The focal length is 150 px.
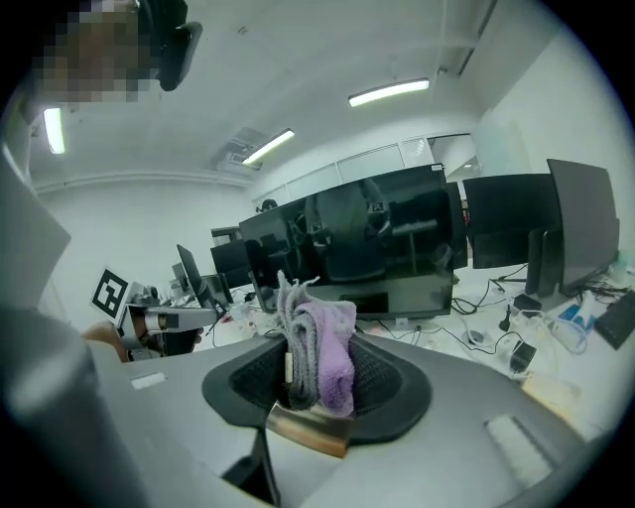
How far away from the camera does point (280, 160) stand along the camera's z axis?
301.2 centimetres

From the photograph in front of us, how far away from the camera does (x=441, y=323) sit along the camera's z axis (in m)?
0.384

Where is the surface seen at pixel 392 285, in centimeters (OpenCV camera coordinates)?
(19.1, 7.3, 35.4)

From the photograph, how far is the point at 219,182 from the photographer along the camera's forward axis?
9.667 ft

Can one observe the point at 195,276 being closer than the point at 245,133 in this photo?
Yes

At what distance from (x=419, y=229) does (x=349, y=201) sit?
175 mm

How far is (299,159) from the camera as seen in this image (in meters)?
2.859

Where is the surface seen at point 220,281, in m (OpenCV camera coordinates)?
(-0.676, 0.173, 0.939)

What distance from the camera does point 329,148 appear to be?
257.0 cm

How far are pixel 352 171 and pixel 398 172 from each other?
9.047ft

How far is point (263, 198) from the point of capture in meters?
3.525

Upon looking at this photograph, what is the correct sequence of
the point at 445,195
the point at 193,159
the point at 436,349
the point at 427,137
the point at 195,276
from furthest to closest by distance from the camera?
the point at 193,159
the point at 427,137
the point at 195,276
the point at 436,349
the point at 445,195

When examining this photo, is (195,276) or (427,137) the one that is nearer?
(195,276)

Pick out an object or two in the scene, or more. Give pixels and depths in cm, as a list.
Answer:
- cloth [323,346]: 8.6 cm

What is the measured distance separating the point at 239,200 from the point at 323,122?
269.4 centimetres

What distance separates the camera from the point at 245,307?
52.2 cm

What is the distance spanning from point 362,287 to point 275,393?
1.120 ft

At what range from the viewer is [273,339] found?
0.089 meters
